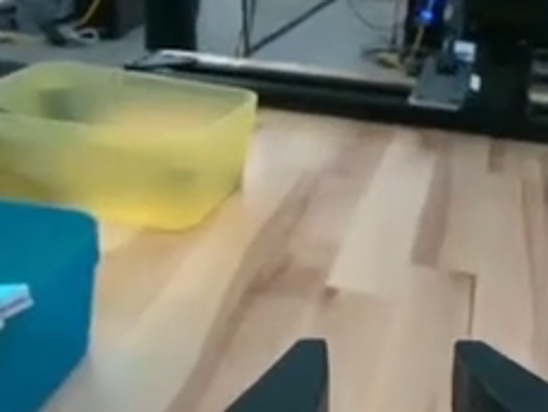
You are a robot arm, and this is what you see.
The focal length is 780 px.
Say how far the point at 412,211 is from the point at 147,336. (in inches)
9 in
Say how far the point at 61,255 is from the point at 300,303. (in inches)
5 in
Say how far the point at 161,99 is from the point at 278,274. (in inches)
8 in
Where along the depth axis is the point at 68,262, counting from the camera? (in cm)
35 cm
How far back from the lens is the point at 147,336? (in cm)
41 cm
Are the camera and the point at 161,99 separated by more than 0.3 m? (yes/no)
yes
